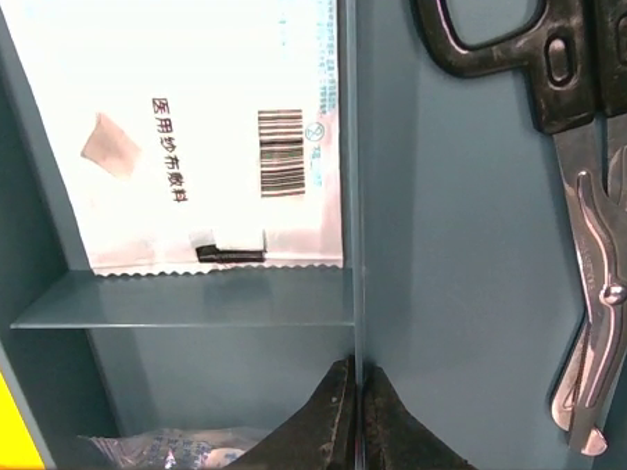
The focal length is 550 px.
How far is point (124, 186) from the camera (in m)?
0.12
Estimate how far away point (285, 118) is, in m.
0.11
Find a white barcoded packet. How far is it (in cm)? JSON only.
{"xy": [197, 126], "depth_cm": 11.4}
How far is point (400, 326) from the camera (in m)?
0.14
